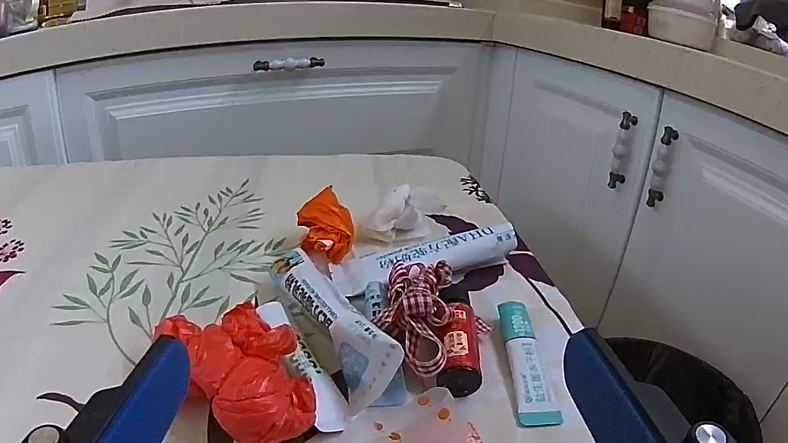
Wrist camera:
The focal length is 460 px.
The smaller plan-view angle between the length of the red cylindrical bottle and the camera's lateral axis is 90°.
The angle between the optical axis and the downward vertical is 63°.
